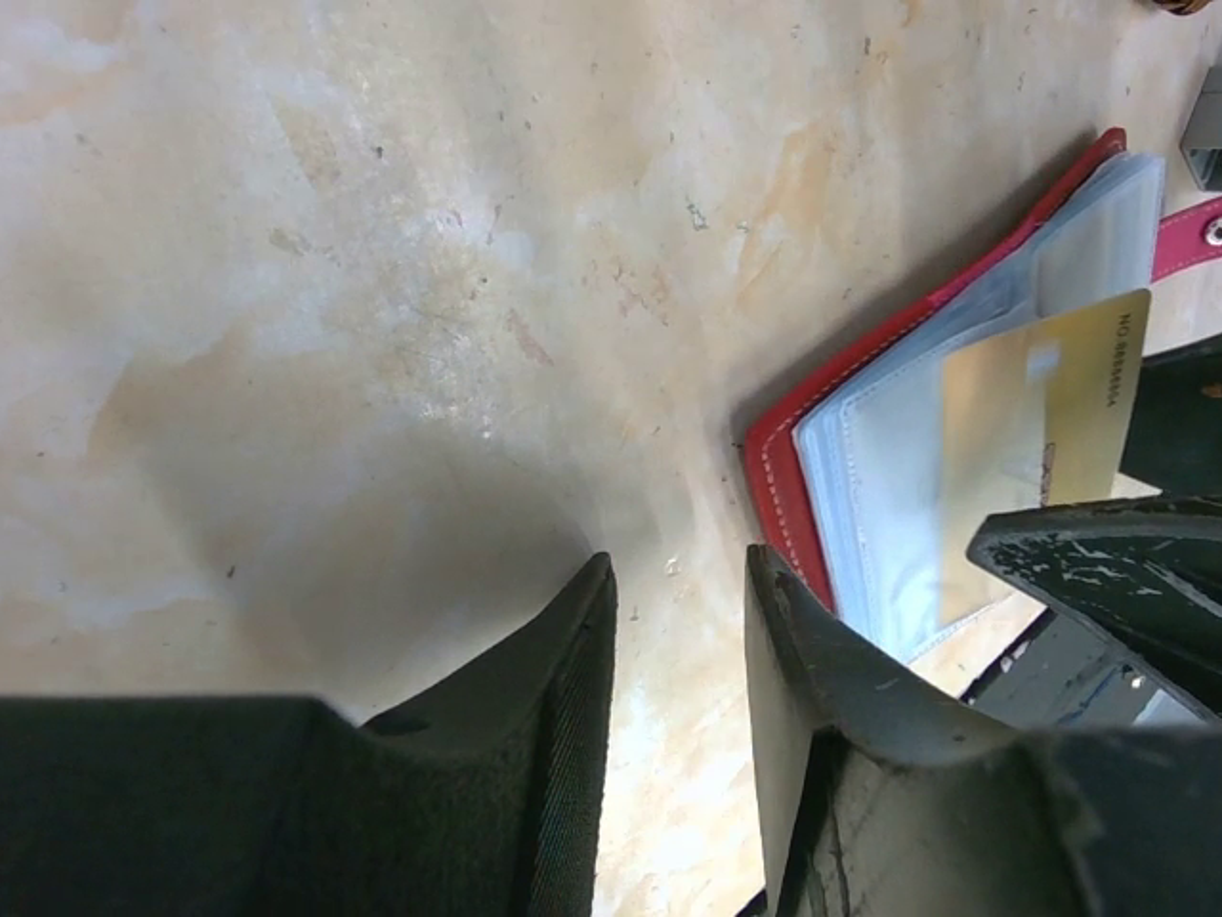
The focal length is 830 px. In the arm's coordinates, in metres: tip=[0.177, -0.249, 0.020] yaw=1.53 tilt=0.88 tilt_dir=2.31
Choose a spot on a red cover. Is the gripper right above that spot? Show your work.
Red cover: at (778, 488)
Going straight down, the gripper lands at: (641, 546)
Error right in the picture ~ 0.029 m
Error up in the picture ~ 0.008 m
Picture right, in the arm's axes = (cos(yaw), sin(yaw)) = (cos(1.53), sin(1.53)) = (0.041, 0.999)
Picture up, in the arm's axes = (-sin(yaw), cos(yaw)) = (-0.999, 0.041)
Move = error right * picture right + error up * picture up = 0.029 * (0.041, 0.999) + 0.008 * (-0.999, 0.041) = (-0.007, 0.029) m
Target = tip + move = (0.177, -0.249) + (-0.007, 0.029) = (0.170, -0.220) m
Distance to move = sqrt((-0.007)**2 + 0.029**2) = 0.030 m
Lined up (within 0.02 m)? 0.030 >= 0.02, so no
